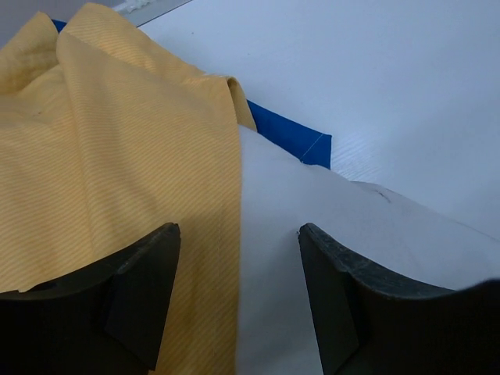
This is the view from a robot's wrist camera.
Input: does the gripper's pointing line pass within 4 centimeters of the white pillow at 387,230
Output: no
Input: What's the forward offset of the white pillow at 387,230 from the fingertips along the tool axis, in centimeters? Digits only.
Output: 1.3
